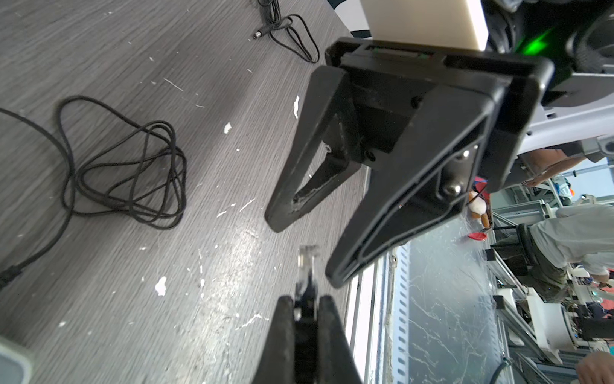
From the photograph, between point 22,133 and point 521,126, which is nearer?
point 521,126

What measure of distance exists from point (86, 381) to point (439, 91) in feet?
0.728

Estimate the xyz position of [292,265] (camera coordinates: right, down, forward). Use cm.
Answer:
(-1.4, 6.7, 26.0)

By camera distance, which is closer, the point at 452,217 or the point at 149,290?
the point at 452,217

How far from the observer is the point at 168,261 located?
18.4 centimetres

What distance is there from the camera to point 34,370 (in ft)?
0.438

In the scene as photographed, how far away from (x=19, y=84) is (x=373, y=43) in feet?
0.697

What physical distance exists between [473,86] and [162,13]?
26.4 centimetres

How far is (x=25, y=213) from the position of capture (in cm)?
14.0

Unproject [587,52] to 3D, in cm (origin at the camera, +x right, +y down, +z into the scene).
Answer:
(16.5, -7.7, 14.5)

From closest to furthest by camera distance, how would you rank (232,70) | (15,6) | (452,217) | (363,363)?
(452,217) → (15,6) → (232,70) → (363,363)

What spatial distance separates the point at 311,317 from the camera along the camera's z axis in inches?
3.40

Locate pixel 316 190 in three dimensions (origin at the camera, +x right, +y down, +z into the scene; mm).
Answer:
(5, -2, 138)

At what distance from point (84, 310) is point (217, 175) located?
0.387 feet

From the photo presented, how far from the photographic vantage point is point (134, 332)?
0.538ft

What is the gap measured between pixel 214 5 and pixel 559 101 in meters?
0.324

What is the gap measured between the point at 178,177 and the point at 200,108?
69 mm

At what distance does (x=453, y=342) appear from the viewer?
445mm

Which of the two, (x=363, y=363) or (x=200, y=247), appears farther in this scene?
(x=363, y=363)

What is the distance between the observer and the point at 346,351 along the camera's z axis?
0.071 m

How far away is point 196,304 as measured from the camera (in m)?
0.192

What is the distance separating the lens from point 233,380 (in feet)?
0.652

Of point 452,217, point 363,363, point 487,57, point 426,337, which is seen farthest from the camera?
point 426,337
